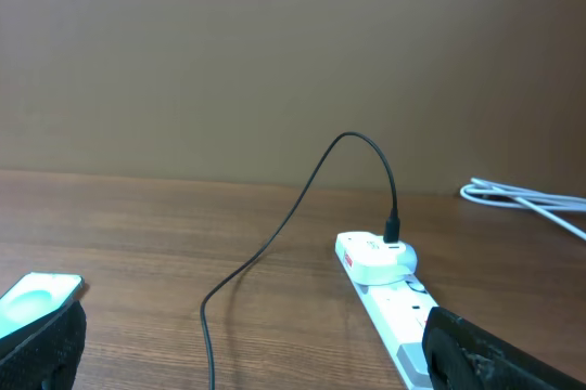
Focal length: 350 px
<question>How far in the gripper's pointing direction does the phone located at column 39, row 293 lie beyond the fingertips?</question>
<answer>Around 8.2 inches forward.</answer>
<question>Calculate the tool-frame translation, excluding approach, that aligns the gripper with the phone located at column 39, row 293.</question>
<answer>It's 8.7 inches left and 6.7 inches down.</answer>
